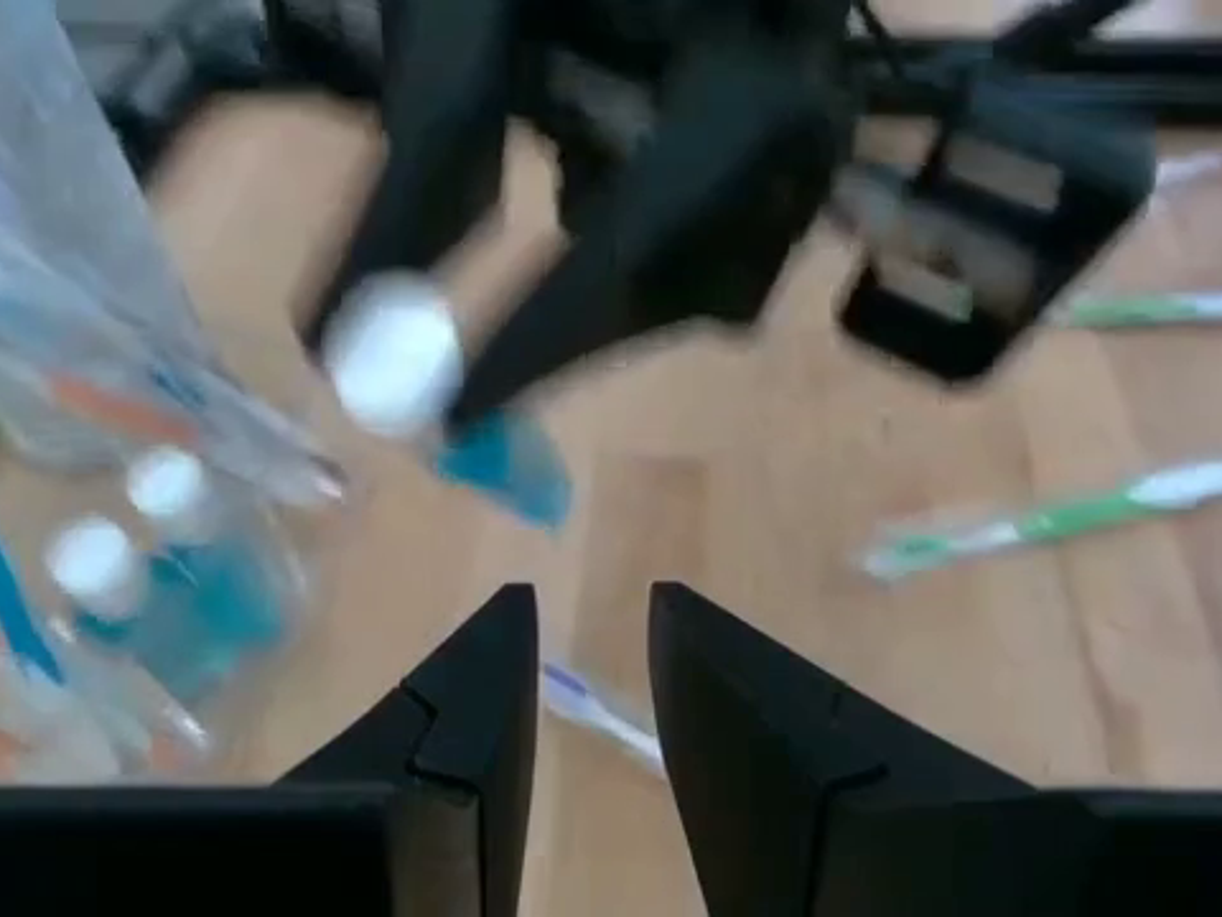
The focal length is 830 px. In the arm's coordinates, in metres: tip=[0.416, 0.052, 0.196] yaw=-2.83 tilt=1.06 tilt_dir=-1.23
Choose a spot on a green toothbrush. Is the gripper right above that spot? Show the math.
Green toothbrush: at (1169, 492)
Spot straight below the gripper: below the image
Gap right in the image ~ 0.251 m
Gap up in the image ~ 0.154 m
Image right, in the arm's axes = (cos(yaw), sin(yaw)) = (cos(-2.83), sin(-2.83)) = (-0.952, -0.307)
Image up, in the arm's axes = (-sin(yaw), cos(yaw)) = (0.307, -0.952)
Move = gap right * image right + gap up * image up = 0.251 * (-0.952, -0.307) + 0.154 * (0.307, -0.952) = (-0.192, -0.224) m
Target = tip + move = (0.416, 0.052) + (-0.192, -0.224) = (0.224, -0.172) m
Distance to move = sqrt((-0.192)**2 + (-0.224)**2) = 0.295 m
Lined up (within 0.02 m)? 0.295 >= 0.02, so no
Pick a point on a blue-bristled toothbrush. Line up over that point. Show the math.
Blue-bristled toothbrush: at (568, 696)
Spot straight below the gripper: below the image
Gap right in the image ~ 0.000 m
Gap up in the image ~ 0.071 m
Image right, in the arm's axes = (cos(yaw), sin(yaw)) = (cos(-2.83), sin(-2.83)) = (-0.952, -0.307)
Image up, in the arm's axes = (-sin(yaw), cos(yaw)) = (0.307, -0.952)
Move = gap right * image right + gap up * image up = 0.000 * (-0.952, -0.307) + 0.071 * (0.307, -0.952) = (0.022, -0.068) m
Target = tip + move = (0.416, 0.052) + (0.022, -0.068) = (0.438, -0.016) m
Distance to move = sqrt(0.022**2 + (-0.068)**2) = 0.071 m
Lined up to begin with (within 0.02 m)? 0.071 >= 0.02, so no
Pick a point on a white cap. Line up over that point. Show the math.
White cap: at (92, 564)
Spot straight below the gripper: below the image
Gap right in the image ~ -0.135 m
Gap up in the image ~ 0.074 m
Image right, in the arm's axes = (cos(yaw), sin(yaw)) = (cos(-2.83), sin(-2.83)) = (-0.952, -0.307)
Image up, in the arm's axes = (-sin(yaw), cos(yaw)) = (0.307, -0.952)
Move = gap right * image right + gap up * image up = -0.135 * (-0.952, -0.307) + 0.074 * (0.307, -0.952) = (0.151, -0.029) m
Target = tip + move = (0.416, 0.052) + (0.151, -0.029) = (0.567, 0.023) m
Distance to move = sqrt(0.151**2 + (-0.029)**2) = 0.154 m
Lined up to begin with (within 0.02 m)? 0.154 >= 0.02, so no
